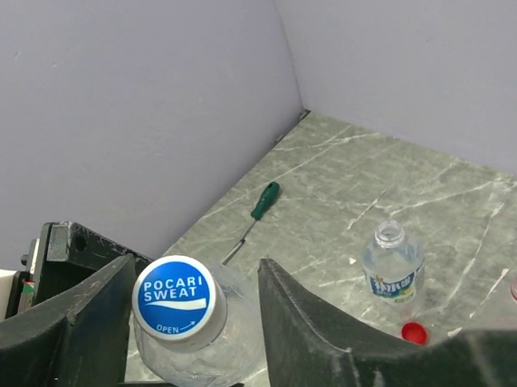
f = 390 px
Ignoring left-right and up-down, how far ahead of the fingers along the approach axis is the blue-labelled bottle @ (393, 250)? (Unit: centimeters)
17.7cm from the fingertips.
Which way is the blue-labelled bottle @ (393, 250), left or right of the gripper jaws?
From what I can see, right.
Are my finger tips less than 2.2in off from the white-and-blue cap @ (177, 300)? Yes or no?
Yes
